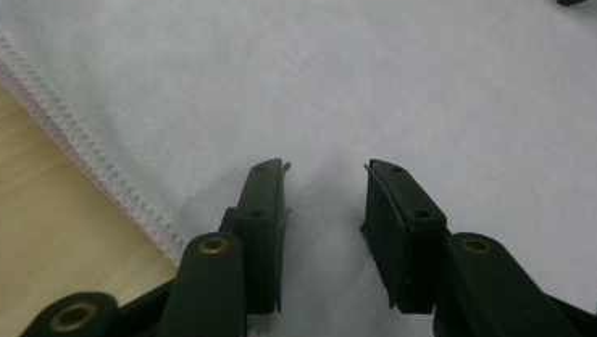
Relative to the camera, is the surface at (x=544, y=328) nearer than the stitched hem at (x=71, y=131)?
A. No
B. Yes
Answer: B
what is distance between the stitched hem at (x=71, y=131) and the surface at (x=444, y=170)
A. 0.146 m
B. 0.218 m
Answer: A
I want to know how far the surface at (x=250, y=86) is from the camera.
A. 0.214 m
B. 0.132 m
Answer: B
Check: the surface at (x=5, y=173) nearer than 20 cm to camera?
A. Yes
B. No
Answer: A
